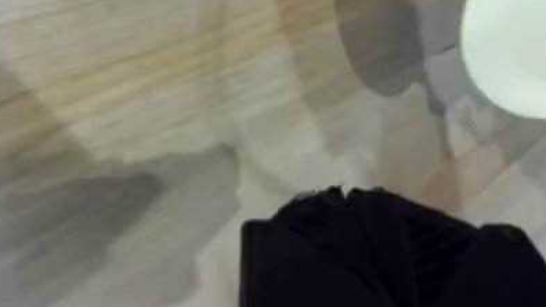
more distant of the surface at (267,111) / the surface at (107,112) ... The surface at (267,111)
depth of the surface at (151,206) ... 9 inches
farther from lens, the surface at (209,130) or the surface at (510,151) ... The surface at (510,151)
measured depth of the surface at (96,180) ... 9 inches
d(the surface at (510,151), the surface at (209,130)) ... 14 inches
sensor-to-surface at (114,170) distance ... 9 inches
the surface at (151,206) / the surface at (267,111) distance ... 3 inches
